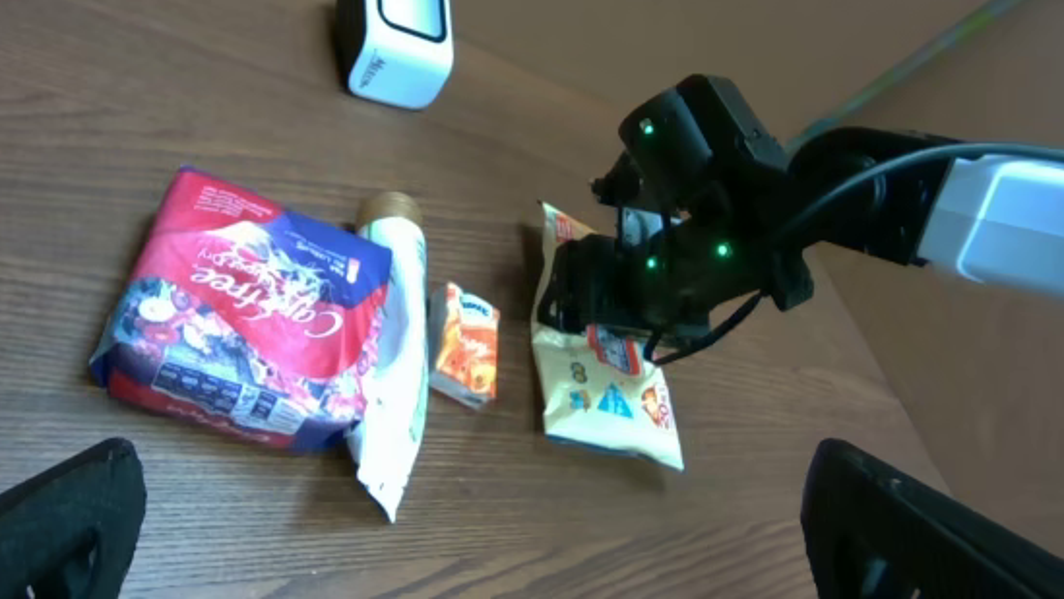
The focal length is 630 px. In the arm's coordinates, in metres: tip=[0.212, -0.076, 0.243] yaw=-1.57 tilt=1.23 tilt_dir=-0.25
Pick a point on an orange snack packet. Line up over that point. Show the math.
Orange snack packet: pixel (462, 315)
Where the gripper would land: below the picture
Gap right in the picture ≈ 0.154 m
Gap up in the picture ≈ 0.211 m
Picture right, in the arm's axes = (cos(yaw), sin(yaw)) = (cos(-1.57), sin(-1.57)) = (0.001, -1.000)
Picture up, in the arm's axes = (-sin(yaw), cos(yaw)) = (1.000, 0.001)
Move = gap right × picture right + gap up × picture up = 0.154 × (0.001, -1.000) + 0.211 × (1.000, 0.001) = (0.211, -0.154) m
New position = tip + move = (0.212, -0.076) + (0.211, -0.154) = (0.423, -0.230) m
Distance to move = √(0.211² + (-0.154)²) = 0.261 m
Lined up before the move (within 0.02 m)? 0.261 ≥ 0.02, so no
